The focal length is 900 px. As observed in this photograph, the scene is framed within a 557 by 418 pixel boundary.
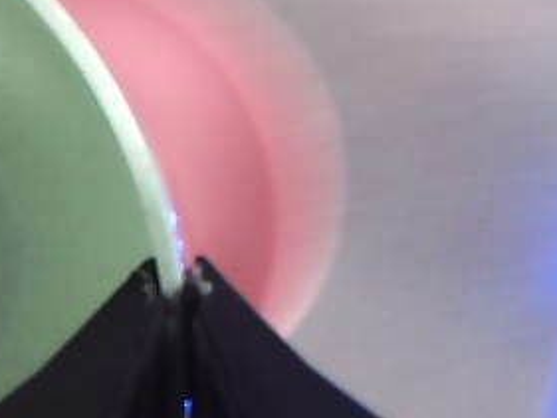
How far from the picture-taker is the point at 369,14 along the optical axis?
36.1cm

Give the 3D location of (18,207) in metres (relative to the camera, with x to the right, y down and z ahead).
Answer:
(-0.046, 0.000, 0.156)

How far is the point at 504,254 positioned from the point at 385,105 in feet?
0.234

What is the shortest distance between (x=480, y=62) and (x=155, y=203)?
0.267m

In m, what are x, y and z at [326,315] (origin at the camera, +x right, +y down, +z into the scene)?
(0.018, 0.041, 0.358)

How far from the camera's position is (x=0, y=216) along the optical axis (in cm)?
15.8

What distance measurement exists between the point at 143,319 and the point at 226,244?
9.19 inches

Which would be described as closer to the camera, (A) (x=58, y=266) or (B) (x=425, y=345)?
(A) (x=58, y=266)

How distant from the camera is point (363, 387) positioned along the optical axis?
356 mm

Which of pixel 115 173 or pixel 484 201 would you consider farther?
pixel 484 201

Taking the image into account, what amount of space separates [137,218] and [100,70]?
3.2cm

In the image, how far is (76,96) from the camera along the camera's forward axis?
0.449ft

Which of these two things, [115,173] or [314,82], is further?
[314,82]

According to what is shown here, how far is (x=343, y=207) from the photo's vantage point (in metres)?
0.360

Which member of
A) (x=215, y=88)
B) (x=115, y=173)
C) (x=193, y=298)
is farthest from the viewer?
(x=215, y=88)

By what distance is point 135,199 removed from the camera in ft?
0.452

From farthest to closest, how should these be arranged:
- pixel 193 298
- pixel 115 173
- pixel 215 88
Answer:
pixel 215 88 → pixel 115 173 → pixel 193 298

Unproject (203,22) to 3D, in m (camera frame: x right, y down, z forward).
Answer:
(-0.030, -0.076, 0.359)

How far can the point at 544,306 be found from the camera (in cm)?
35.8

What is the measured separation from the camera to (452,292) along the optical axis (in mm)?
358

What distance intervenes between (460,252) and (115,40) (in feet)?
0.511

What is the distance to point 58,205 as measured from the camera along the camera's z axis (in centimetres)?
15.1

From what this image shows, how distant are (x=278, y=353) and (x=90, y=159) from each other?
56 millimetres
